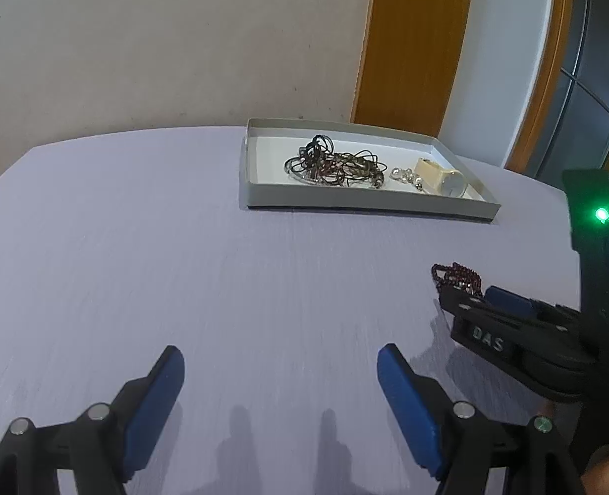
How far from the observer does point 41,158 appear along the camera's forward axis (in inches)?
13.90

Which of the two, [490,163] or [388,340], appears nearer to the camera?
[388,340]

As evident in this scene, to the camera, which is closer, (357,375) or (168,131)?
(357,375)

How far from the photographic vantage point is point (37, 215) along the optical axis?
243mm

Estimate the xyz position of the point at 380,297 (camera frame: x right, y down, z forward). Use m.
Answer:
(0.056, 0.036, 0.219)

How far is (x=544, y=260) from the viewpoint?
0.296m

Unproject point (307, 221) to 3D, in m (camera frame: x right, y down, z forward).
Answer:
(0.003, -0.024, 0.276)

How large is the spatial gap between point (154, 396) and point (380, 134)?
454 mm

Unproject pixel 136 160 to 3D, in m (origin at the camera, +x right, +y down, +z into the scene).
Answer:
(-0.214, -0.117, 0.340)

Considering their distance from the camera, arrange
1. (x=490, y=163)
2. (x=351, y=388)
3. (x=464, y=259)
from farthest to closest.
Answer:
(x=490, y=163)
(x=464, y=259)
(x=351, y=388)

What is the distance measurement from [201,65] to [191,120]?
0.323ft

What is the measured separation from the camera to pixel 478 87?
1.427 feet

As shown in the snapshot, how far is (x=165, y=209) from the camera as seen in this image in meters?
0.267

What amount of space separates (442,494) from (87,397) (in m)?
0.181

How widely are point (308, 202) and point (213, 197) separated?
0.307ft

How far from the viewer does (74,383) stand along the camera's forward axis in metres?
0.131

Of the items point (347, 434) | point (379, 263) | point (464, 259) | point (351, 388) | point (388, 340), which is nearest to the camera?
point (347, 434)

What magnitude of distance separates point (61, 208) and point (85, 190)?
39 millimetres

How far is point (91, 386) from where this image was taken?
0.438 ft

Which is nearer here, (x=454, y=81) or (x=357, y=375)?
(x=357, y=375)

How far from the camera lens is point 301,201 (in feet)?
0.923

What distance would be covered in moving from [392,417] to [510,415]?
95 millimetres

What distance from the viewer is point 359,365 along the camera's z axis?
0.572 ft
